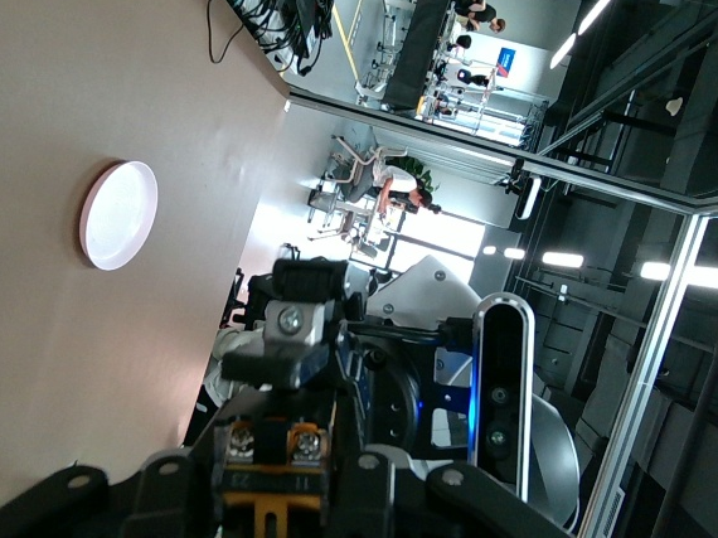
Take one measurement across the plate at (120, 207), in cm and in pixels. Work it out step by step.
Physical size ≈ 18.2 cm
Edges: (100, 267), (135, 162)
Size in the image = √((135 − 100)² + (267 − 162)²) = 111 px
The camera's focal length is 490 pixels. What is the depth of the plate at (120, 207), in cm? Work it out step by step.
Distance = focal length × physical size ÷ size in the image = 490 × 18.2 ÷ 111 = 80.3 cm
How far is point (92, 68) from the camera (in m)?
0.656
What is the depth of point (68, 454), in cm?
90.1
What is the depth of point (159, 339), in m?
1.134
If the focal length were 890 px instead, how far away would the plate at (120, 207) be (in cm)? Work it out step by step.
Distance = focal length × physical size ÷ size in the image = 890 × 18.2 ÷ 111 = 145.9 cm
